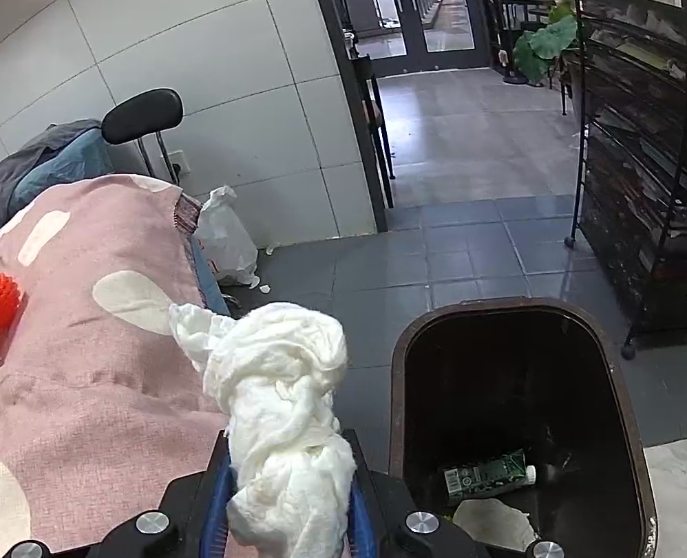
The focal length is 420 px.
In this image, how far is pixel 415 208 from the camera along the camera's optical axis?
160.3 cm

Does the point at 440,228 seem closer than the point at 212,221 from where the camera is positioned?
No

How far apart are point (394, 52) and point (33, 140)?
379.0 centimetres

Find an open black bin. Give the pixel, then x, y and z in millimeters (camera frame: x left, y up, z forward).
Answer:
(515, 391), at (-209, -127, 467)

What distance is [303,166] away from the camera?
136.4 cm

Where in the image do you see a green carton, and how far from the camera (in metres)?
[487, 477], 0.510 metres

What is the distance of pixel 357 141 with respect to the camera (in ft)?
4.264

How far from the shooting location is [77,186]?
413 mm

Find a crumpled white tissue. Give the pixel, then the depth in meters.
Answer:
(288,418), 0.091 meters

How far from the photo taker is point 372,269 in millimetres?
1363

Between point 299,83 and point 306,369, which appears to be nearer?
point 306,369

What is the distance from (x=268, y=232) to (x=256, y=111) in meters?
0.467

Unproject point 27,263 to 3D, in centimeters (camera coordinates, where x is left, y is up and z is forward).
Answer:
(29.3, 2.5, 31.9)

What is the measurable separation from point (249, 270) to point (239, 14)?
845 millimetres

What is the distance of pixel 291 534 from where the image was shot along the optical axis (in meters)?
0.080

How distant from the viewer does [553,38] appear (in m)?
1.491

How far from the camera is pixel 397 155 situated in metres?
2.364

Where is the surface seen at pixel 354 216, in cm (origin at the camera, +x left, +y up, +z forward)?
(-4.2, 22.0, 147.9)

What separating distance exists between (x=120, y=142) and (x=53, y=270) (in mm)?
1070
